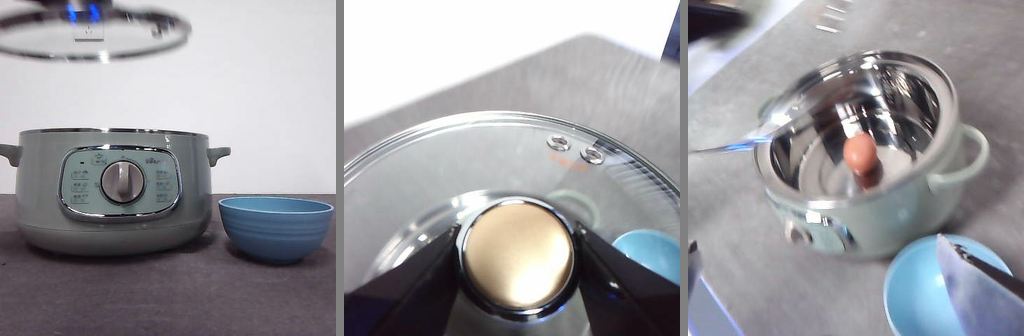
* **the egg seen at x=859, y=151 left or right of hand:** Right.
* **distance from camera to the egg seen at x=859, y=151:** 42.2 cm.
